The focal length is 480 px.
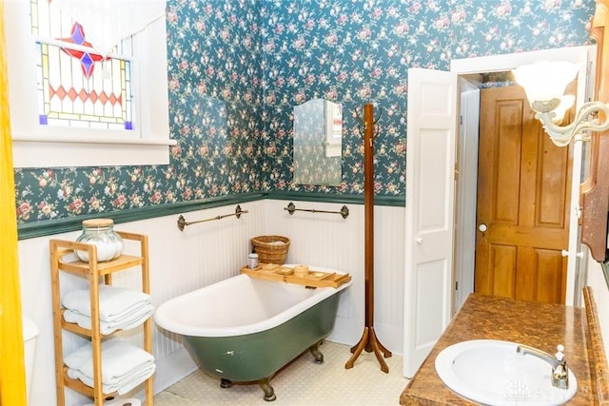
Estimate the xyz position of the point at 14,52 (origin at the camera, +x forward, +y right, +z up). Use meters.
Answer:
(2.21, -1.34, 0.70)

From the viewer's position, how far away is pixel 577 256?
2852 millimetres

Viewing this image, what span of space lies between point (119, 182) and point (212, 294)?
3.28 feet

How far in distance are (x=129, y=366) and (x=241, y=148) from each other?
1.95 m

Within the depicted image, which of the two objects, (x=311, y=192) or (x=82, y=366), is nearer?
(x=82, y=366)

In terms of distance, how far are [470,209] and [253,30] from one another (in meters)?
2.37

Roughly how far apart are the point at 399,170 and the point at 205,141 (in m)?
1.45

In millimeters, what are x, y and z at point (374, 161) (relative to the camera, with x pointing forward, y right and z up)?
(3676, 538, 322)

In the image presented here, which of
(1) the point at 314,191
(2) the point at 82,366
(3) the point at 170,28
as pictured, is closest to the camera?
(2) the point at 82,366

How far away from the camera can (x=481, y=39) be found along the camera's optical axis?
3.22 m

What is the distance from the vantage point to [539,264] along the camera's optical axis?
12.7 ft

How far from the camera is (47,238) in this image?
7.84ft

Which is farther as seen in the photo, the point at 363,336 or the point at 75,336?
the point at 363,336

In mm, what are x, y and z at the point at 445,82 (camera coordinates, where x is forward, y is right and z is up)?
(3254, 962, 823)

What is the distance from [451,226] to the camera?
3.40m

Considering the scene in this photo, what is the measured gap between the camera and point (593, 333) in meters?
1.43

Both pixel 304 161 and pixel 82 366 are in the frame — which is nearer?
pixel 82 366

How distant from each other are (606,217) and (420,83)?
7.10 ft

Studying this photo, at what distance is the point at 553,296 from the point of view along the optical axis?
12.6ft

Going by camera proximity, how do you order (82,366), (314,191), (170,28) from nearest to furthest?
(82,366) < (170,28) < (314,191)

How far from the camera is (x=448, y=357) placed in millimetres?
1494

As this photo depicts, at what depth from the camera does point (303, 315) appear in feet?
10.1

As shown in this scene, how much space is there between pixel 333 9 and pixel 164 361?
2858 mm
